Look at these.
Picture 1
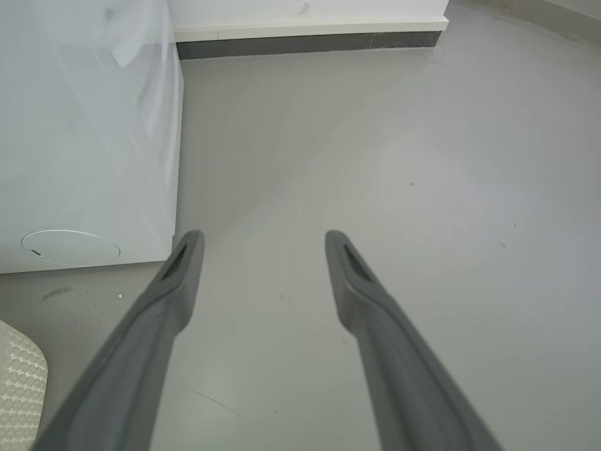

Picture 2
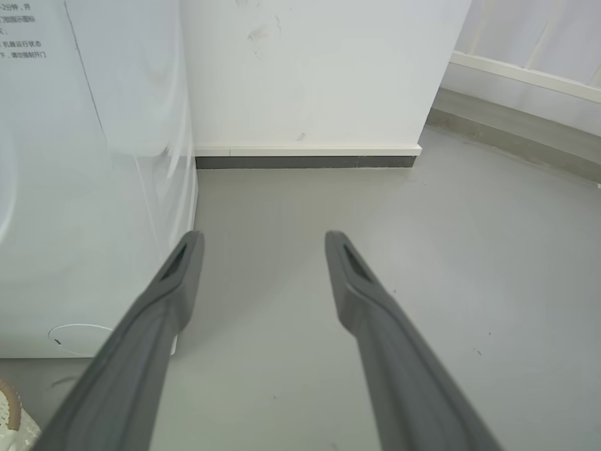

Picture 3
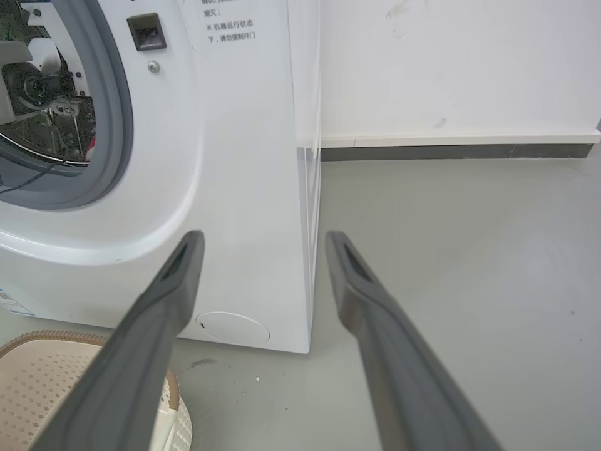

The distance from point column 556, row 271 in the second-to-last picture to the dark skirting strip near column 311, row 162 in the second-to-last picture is 67.1 cm.
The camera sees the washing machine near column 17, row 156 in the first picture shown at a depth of 22.9 cm.
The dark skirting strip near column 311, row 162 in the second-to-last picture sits 97.3 cm from the camera.
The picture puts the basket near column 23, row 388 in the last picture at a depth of 40.5 cm.
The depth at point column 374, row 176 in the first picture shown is 61.7 cm.
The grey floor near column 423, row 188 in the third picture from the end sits 61.4 cm from the camera.
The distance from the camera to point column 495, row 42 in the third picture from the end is 93.0 cm.
